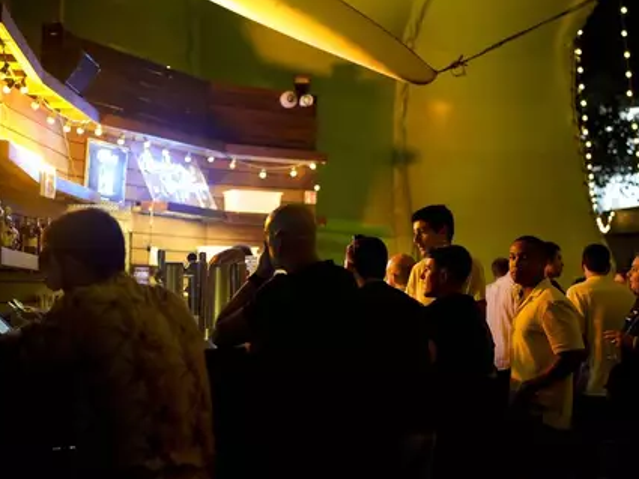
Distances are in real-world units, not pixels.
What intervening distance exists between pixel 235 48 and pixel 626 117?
18.8 metres

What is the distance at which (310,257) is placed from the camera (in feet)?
10.0

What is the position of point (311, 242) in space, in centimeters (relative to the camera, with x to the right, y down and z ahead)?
(-2, 1, 309)

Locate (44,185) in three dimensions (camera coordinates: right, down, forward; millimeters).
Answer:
(-1515, -298, 5386)

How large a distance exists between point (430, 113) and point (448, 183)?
67 cm

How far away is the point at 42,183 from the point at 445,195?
4511 millimetres

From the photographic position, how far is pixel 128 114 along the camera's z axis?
22.9ft

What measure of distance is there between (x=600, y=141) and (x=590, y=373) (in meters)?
20.2

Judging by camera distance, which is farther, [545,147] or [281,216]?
[545,147]

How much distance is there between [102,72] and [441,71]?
2.90 metres

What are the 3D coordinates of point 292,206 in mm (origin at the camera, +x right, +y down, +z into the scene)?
(-89, -109, 3220)

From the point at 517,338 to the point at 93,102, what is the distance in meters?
3.47

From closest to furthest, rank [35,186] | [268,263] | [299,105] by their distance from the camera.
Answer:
[268,263], [35,186], [299,105]

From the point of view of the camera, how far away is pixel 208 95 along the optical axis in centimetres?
806

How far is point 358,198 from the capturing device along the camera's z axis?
892 centimetres

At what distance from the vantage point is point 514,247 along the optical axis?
5140mm

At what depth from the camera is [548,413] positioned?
16.2 feet

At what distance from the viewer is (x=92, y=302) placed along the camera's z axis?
2.29 m

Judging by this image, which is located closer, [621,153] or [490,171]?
[490,171]

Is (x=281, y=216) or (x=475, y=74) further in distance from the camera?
(x=475, y=74)

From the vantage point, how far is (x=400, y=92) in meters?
8.92

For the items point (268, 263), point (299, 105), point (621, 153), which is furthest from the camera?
point (621, 153)

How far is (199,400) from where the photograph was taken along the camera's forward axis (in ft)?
7.97
